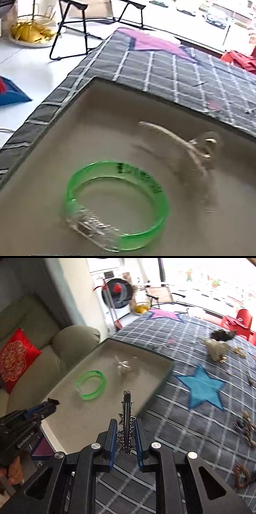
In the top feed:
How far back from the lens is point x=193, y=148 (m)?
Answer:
~0.251 meters
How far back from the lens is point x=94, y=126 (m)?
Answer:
~0.291 meters
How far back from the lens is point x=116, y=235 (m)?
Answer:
~0.176 meters
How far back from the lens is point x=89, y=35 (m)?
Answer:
~1.494 meters
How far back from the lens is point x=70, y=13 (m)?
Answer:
~1.484 meters
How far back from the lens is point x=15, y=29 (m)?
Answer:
~1.941 meters
